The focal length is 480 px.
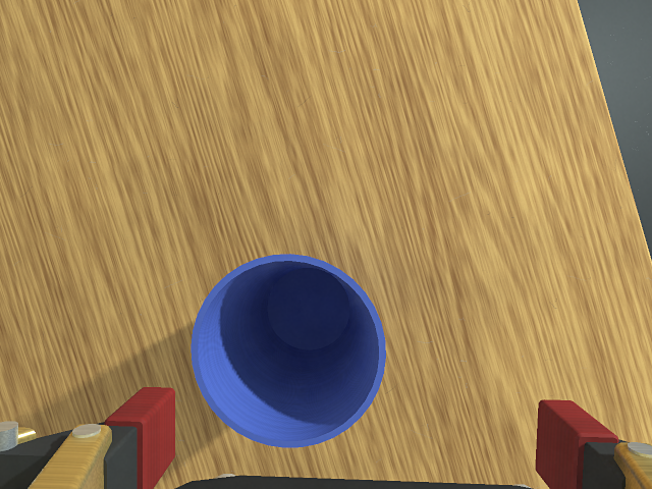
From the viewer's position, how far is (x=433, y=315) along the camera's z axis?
313 mm

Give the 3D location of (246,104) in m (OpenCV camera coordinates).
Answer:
(-0.053, -0.092, 0.313)

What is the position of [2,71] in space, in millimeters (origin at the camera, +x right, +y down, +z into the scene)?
(-217, -116, 320)

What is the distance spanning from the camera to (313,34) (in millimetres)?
309

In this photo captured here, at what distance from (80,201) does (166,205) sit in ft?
0.193

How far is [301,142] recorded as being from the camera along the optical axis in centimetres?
31.2

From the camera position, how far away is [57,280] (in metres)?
0.325

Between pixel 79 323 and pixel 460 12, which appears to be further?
pixel 79 323

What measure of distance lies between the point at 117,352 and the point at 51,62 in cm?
20.0

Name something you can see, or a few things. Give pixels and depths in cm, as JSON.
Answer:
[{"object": "cup", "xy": [288, 350], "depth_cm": 30.6}]

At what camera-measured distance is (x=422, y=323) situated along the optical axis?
0.314m

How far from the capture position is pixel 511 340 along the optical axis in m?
0.311

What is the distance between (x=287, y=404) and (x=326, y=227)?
11.9cm

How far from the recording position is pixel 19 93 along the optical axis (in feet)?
1.052

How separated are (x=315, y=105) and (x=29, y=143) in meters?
0.195

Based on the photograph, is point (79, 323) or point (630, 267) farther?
point (79, 323)

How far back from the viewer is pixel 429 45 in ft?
1.001
